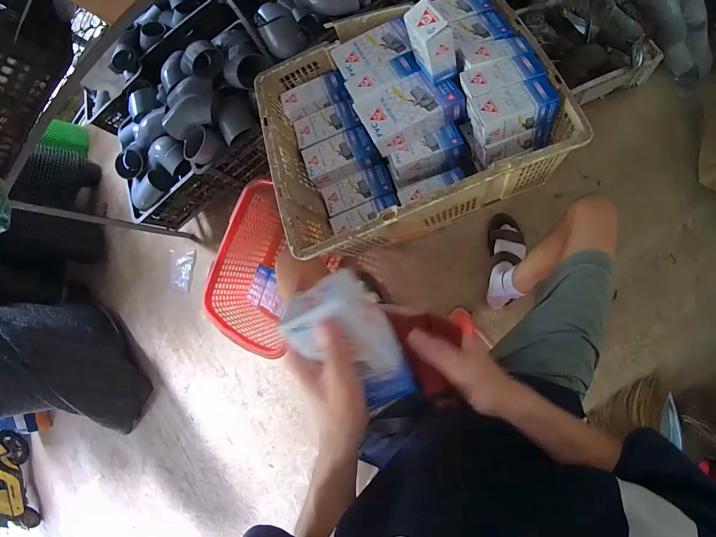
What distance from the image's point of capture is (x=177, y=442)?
1285 millimetres

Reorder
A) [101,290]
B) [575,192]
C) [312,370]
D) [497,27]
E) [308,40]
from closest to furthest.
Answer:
[312,370] → [497,27] → [308,40] → [575,192] → [101,290]

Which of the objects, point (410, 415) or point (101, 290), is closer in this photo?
point (410, 415)

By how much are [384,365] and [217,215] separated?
116.4cm

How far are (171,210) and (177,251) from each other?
11.10 inches

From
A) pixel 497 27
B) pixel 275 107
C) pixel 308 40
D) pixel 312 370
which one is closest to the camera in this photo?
pixel 312 370

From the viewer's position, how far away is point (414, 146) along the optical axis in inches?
23.06

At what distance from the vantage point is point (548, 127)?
0.510m

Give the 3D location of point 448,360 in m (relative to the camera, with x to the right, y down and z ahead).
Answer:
(0.078, 0.080, 0.303)

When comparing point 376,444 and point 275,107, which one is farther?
point 275,107

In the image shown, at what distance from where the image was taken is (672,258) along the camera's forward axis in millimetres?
810

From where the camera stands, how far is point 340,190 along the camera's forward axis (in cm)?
68.1

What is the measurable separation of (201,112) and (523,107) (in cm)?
77.2

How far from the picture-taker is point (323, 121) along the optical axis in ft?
2.137

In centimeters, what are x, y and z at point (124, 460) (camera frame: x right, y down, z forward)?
(-116.3, 95.7, 136.3)

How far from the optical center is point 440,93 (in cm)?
51.6

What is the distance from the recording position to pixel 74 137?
1.453 metres

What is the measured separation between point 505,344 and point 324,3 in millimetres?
896

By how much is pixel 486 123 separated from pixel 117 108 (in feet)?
4.000

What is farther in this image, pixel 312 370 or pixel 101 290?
pixel 101 290

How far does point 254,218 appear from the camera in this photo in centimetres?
103.5

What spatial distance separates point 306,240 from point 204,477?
1.266 metres

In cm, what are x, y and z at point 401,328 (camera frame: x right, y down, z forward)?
(3.8, 5.3, 31.8)
